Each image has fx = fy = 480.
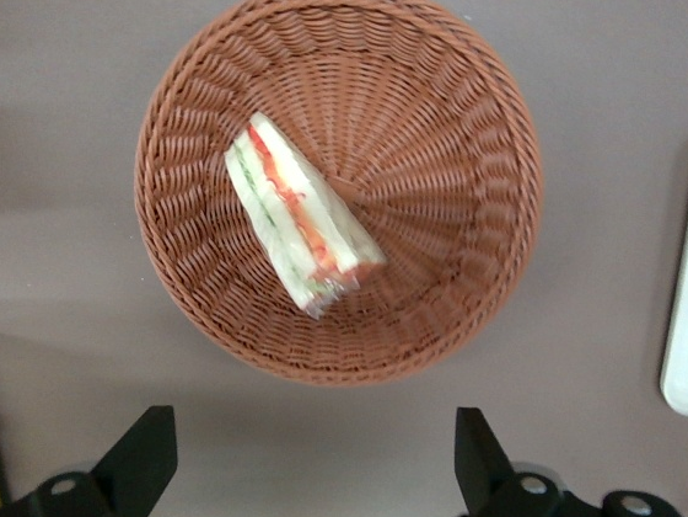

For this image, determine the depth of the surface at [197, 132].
~36.3 cm

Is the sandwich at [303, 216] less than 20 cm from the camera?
no

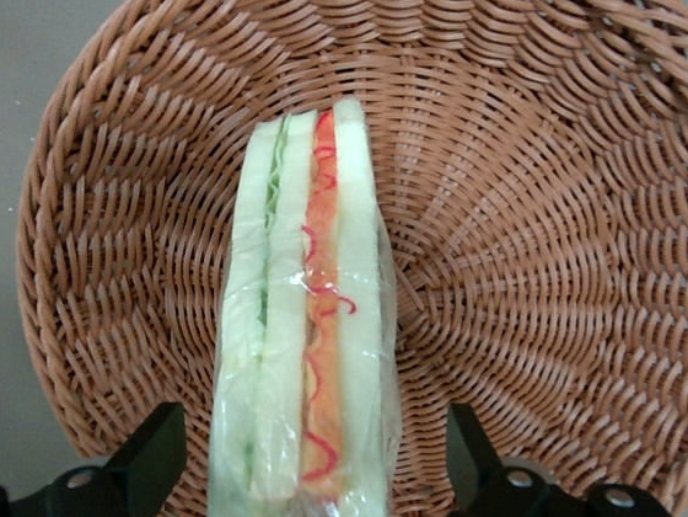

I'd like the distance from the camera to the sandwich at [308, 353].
~13.7 cm

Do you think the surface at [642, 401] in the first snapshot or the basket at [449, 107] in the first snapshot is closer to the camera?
the basket at [449, 107] in the first snapshot

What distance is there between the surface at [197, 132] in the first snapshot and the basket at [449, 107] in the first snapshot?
~19.4 cm

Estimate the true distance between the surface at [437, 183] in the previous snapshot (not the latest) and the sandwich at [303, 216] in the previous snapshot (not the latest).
~13.1 cm

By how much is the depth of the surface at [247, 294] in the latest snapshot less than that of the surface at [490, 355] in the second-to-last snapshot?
28.2 cm

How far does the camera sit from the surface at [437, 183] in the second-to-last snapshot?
~37.7 cm

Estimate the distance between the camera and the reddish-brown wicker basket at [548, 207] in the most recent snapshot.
~20.8 cm

